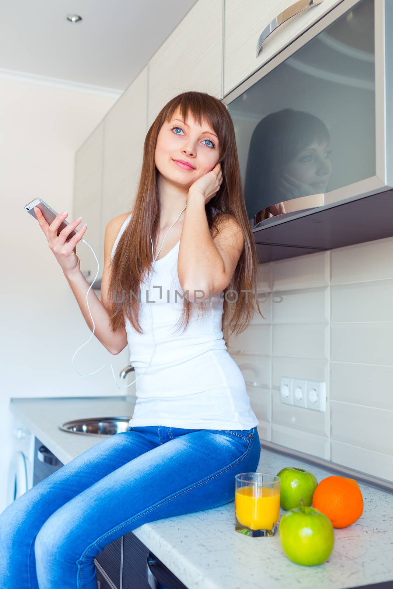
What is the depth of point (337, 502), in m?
0.858
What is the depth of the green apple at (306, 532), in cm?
68.9
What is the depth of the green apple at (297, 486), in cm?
90.5
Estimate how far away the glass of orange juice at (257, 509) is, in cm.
80.4
